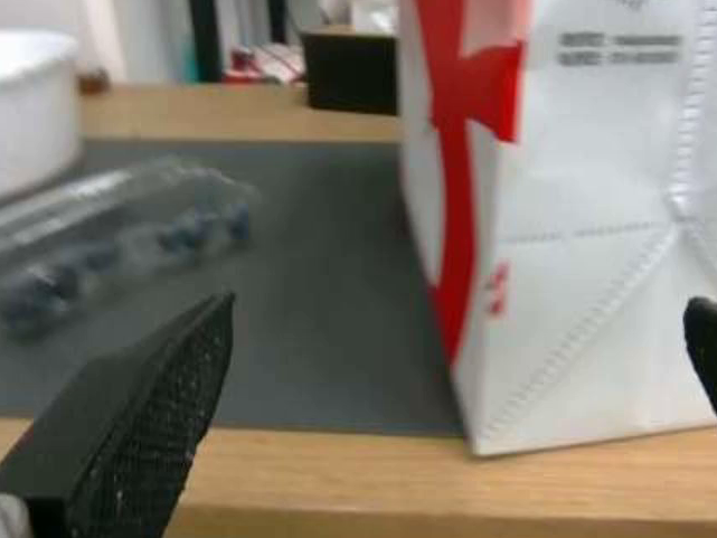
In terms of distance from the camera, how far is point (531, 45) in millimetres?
205

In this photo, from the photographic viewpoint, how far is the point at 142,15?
3.149 feet

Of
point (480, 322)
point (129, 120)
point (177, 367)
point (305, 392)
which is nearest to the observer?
point (177, 367)

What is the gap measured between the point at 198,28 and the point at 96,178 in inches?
18.71

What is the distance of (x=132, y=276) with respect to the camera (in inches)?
17.68

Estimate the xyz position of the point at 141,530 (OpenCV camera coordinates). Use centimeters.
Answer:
(-3.3, 3.0, 8.6)

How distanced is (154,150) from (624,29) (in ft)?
1.881

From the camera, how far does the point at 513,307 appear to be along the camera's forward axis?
0.242 meters

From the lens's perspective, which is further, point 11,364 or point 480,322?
point 11,364

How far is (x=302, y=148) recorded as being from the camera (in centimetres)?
65.2

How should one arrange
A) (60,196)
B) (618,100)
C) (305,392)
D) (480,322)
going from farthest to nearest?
(60,196) > (305,392) > (480,322) > (618,100)

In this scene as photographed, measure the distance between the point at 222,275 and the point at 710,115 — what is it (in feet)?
1.123

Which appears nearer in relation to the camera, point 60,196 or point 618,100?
point 618,100

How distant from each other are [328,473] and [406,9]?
0.207 meters

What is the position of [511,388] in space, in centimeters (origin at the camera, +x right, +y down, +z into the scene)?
(7.4, 4.4, 25.6)

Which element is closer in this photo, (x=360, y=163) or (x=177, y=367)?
(x=177, y=367)

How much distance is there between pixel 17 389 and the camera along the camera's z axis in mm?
352

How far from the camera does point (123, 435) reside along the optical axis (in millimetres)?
81

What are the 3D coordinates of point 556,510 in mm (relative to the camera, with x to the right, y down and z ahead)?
(93, 85, 245)

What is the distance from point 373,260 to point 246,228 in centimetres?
12.1

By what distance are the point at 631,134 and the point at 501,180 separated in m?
0.059

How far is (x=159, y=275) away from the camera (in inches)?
17.61

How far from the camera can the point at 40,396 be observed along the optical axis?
345 millimetres
